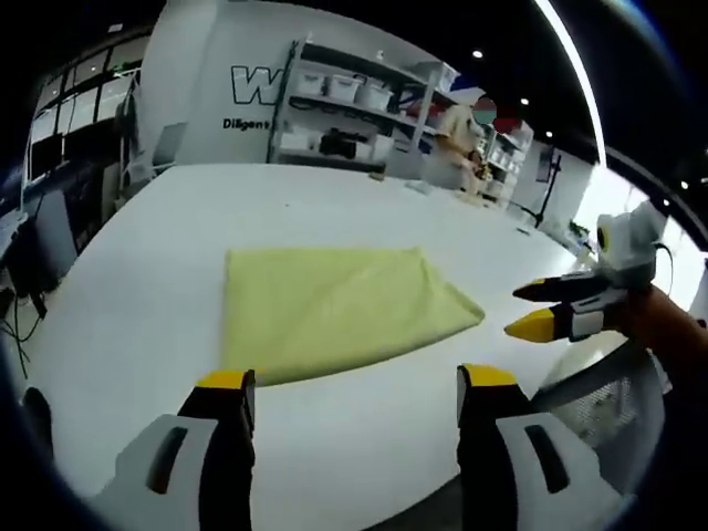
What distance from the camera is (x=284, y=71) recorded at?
1.829 metres

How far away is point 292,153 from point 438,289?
79.32 inches

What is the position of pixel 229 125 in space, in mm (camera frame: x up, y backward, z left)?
(1498, -1912, 1390)

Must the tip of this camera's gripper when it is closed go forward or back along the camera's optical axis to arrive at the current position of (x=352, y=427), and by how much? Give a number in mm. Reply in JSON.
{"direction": "forward", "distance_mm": 40}

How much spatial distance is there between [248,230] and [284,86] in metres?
2.415

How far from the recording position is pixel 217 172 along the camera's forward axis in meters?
0.741

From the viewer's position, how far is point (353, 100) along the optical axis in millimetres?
1930

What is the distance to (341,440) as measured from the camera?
0.498 ft

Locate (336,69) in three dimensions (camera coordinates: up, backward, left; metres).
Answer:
(2.286, -2.024, 0.259)

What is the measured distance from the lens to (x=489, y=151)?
2912mm

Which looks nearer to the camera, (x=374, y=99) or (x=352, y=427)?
(x=352, y=427)

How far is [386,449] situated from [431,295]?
0.253m

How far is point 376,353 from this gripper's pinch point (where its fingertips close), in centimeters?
12.9

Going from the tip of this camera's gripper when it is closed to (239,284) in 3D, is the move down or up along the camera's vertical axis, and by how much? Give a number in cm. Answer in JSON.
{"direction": "up", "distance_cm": 2.5}

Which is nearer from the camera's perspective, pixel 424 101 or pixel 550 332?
pixel 550 332

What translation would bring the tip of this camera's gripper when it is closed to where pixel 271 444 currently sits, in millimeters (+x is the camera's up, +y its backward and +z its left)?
(-90, -10, 66)

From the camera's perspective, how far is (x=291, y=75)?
1.460 metres

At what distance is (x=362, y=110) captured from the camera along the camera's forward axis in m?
1.944

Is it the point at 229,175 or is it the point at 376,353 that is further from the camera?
the point at 229,175

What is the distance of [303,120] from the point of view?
2.275 m

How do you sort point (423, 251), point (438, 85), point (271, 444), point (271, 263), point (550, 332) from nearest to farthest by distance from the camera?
point (271, 444)
point (550, 332)
point (271, 263)
point (423, 251)
point (438, 85)

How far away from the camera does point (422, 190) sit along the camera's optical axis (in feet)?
3.674

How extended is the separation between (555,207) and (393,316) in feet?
18.365

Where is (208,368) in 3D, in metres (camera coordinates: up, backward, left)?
(-0.098, -0.172, 0.142)

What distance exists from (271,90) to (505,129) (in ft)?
13.556

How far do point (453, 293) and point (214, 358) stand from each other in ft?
1.184

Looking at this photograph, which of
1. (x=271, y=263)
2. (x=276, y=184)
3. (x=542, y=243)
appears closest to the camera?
(x=271, y=263)
